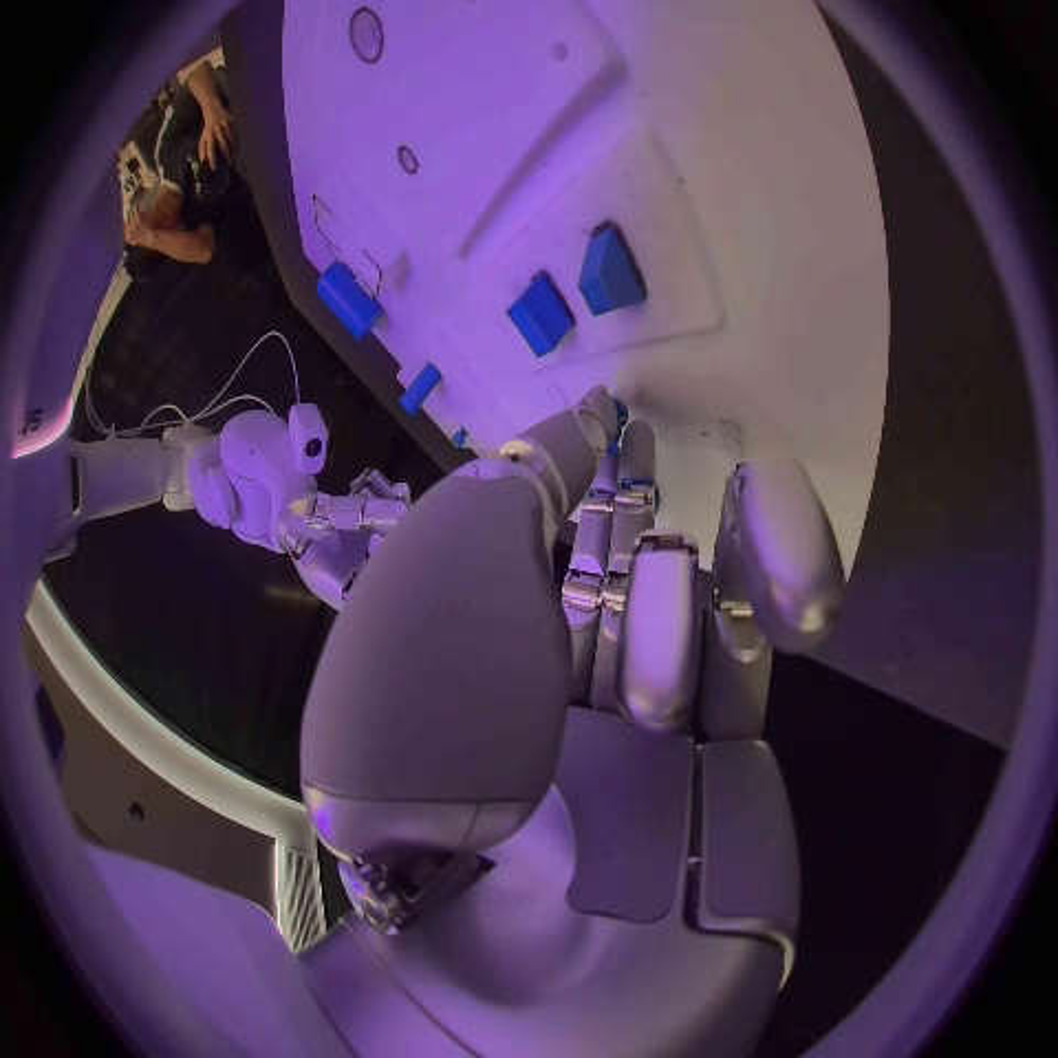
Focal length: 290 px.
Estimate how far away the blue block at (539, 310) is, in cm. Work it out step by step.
True span ≈ 2.0 cm
Edges: (526, 291), (559, 341)
Span in the image = √((559 - 526)² + (341 - 291)²) = 60 px
Distance = focal length × true span / span in the image = 290 × 2.0 / 60 = 9.7 cm
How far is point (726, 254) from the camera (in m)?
0.061
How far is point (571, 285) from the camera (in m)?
0.098
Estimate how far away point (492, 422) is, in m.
0.251
